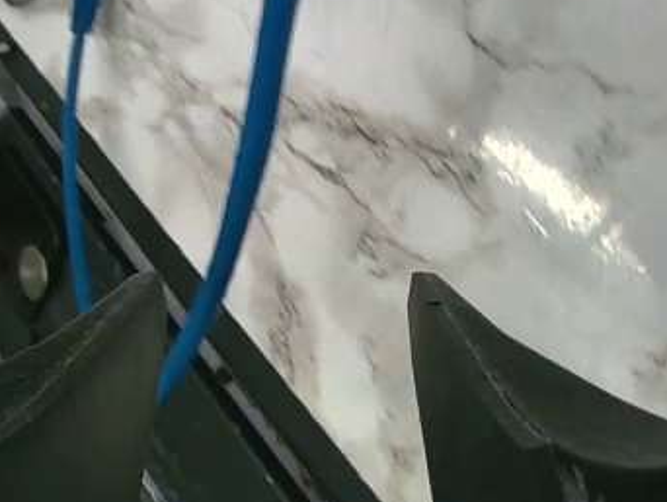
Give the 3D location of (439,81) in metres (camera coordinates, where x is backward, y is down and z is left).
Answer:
(-0.241, -0.054, -0.034)

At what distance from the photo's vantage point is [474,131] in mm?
234

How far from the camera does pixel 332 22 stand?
269 millimetres

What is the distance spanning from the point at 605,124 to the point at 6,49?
0.37m

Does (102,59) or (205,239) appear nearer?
(205,239)

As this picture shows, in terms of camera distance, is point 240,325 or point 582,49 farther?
point 240,325

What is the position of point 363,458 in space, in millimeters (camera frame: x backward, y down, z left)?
(-276, 72, -10)

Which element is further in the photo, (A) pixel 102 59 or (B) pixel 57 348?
(A) pixel 102 59

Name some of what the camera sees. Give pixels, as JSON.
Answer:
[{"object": "blue cable", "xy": [264, 88]}]

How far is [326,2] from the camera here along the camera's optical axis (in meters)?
0.27

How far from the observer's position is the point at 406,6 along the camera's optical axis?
0.25 m

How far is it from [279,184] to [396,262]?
0.203 ft

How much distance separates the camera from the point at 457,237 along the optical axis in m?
0.24

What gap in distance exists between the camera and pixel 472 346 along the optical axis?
0.10 meters

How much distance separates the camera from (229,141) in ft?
1.02

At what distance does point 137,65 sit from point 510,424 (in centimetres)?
31.3

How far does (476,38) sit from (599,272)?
7.9 centimetres

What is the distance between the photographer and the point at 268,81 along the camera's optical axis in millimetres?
128
